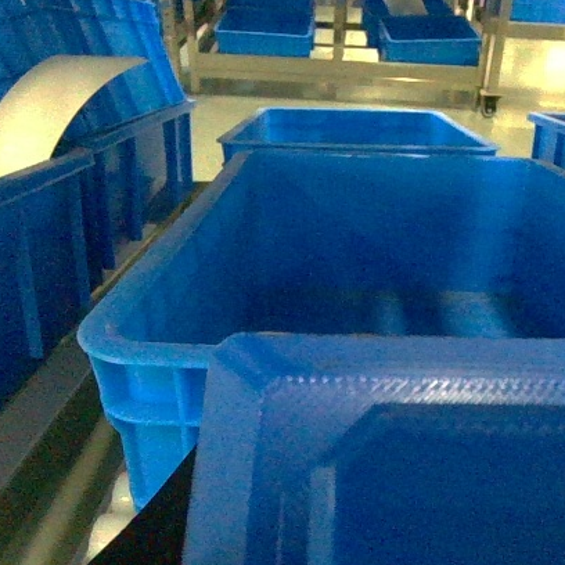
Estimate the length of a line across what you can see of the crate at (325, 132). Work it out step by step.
Real size ≈ 33.8 cm
Edges: (223, 135), (467, 129)
Size in pixels = √((467 − 223)² + (135 − 129)²) = 244 px
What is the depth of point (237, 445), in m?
0.08
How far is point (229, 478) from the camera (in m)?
0.07
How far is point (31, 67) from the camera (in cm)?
57.0
